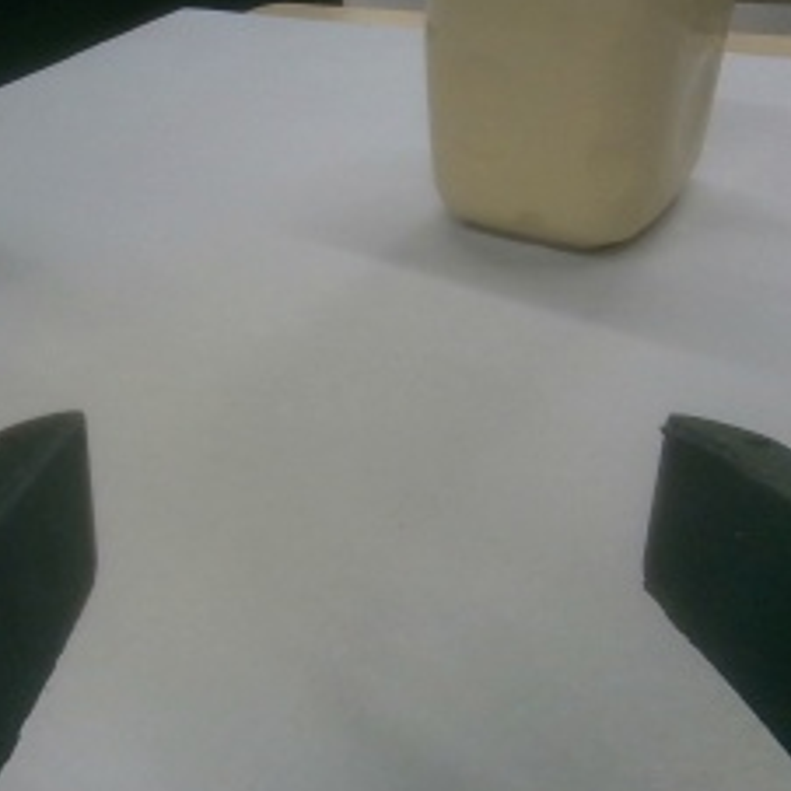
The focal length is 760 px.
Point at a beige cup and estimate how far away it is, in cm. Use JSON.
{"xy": [572, 61], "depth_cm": 22.9}
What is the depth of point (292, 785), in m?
0.151
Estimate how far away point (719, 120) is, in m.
0.341
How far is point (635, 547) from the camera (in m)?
0.180
